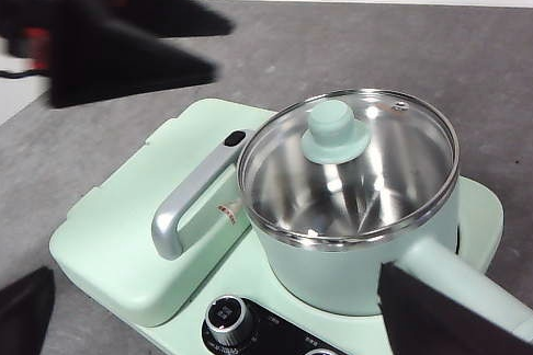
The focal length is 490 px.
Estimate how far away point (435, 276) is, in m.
0.305
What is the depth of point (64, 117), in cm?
85.8
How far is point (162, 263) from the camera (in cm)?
41.7
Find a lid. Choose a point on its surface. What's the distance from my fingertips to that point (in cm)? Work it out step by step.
Where the fingertips would meet: at (220, 281), depth ≈ 12.3 cm
Lid: at (350, 167), depth ≈ 34.7 cm
Forward = object depth − fingertip depth = 34.7 − 12.3 = 22.4 cm
Right of the fingertips ≈ 9.3 cm
Down from the fingertips ≈ -2.7 cm
Total distance = √(forward² + right² + down²) = √(22.4² + 9.3² + (-2.7)²) = 24.4 cm
